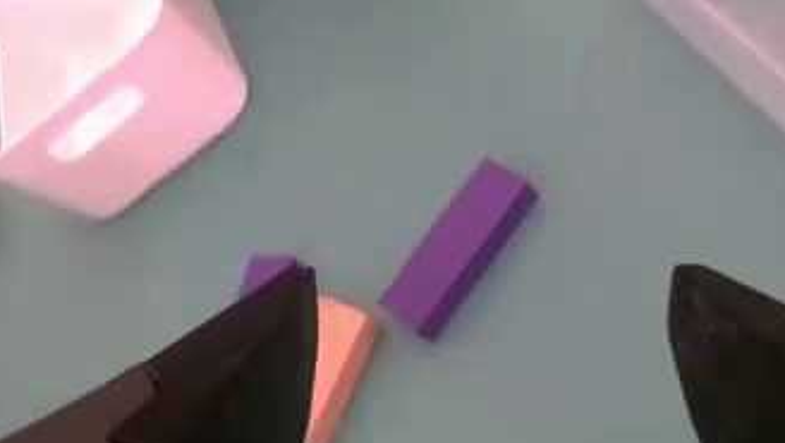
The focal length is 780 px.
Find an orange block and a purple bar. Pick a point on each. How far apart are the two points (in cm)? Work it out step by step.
Orange block: pixel (345, 326), depth ~ 31.0 cm
Purple bar: pixel (467, 235), depth ~ 30.0 cm
Gap across the image ~ 6.1 cm
Depth gap = 31.0 - 30.0 = 1.0 cm
Distance = sqrt(gap across the image**2 + depth gap**2) = sqrt(6.1**2 + 1.0**2) = 6.2 cm
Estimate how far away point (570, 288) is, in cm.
29.1
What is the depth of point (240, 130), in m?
0.42
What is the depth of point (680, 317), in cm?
10.1
